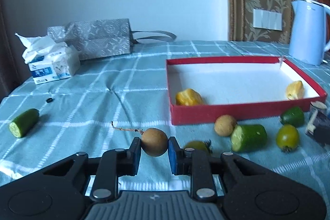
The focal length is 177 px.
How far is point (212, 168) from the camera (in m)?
0.089
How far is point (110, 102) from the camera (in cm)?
32.1
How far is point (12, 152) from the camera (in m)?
0.212
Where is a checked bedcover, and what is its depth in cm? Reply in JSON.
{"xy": [90, 107], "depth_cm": 31.1}
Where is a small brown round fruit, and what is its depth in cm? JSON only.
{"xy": [154, 141], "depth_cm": 14.2}
